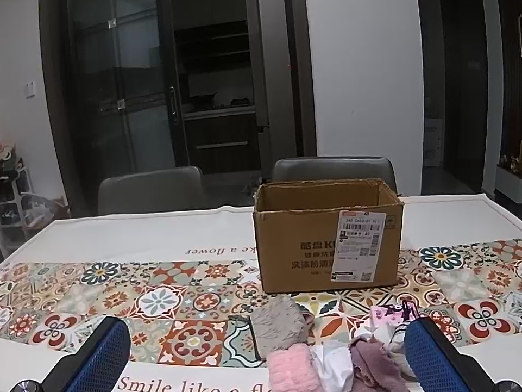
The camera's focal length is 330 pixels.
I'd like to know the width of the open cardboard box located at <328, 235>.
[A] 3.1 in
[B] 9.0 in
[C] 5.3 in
B
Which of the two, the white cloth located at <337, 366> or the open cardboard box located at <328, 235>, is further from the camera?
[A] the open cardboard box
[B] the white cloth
A
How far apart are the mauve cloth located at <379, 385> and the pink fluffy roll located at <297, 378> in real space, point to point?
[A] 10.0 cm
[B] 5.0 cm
A
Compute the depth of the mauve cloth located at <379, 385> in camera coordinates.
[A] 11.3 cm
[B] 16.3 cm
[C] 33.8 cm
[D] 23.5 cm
C
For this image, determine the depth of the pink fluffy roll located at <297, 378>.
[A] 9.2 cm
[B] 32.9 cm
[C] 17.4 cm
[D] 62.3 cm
B
